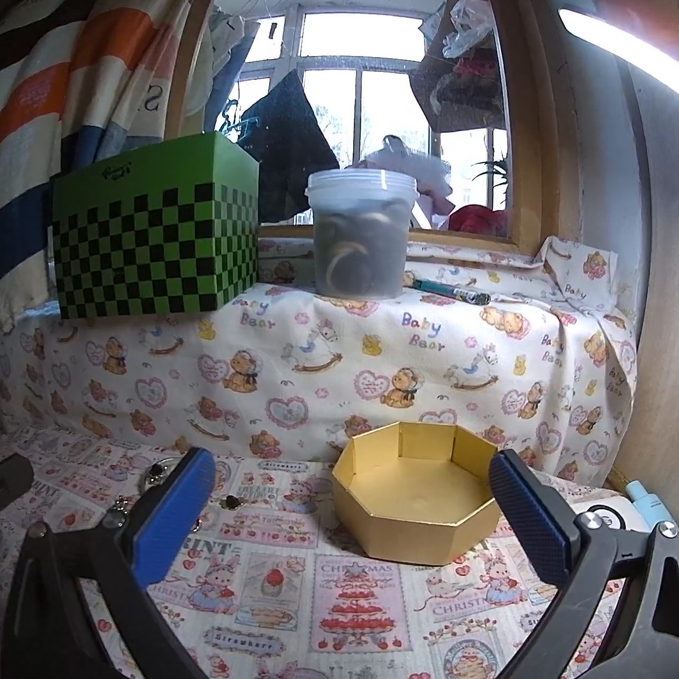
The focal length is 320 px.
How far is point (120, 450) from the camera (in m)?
0.255
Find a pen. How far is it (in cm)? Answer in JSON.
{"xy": [462, 294], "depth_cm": 26.5}
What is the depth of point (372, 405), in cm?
26.9
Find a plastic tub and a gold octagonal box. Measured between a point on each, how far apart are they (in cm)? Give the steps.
Plastic tub: at (362, 208), depth ≈ 22.8 cm
Gold octagonal box: at (409, 485), depth ≈ 24.6 cm
Difference in the image plane ≈ 22.1 cm
Depth difference = 24.6 - 22.8 = 1.8 cm
Total distance = √(difference in the image plane² + depth difference²) = √(22.1² + 1.8²) = 22.2 cm
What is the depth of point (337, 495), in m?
0.206
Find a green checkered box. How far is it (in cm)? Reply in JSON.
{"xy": [154, 228], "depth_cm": 18.8}
